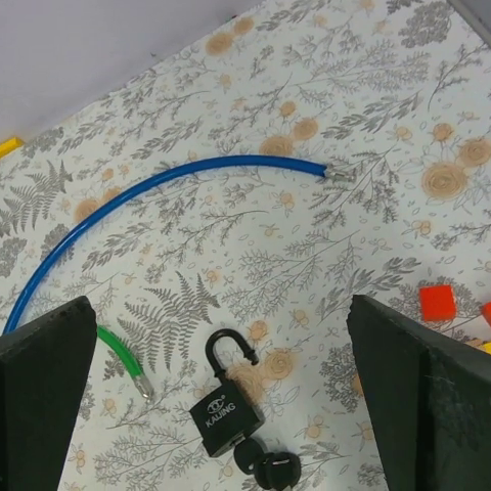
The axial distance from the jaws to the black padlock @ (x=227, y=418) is 58 mm.
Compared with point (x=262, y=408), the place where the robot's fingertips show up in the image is higher.
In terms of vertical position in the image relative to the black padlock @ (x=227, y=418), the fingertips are further up.
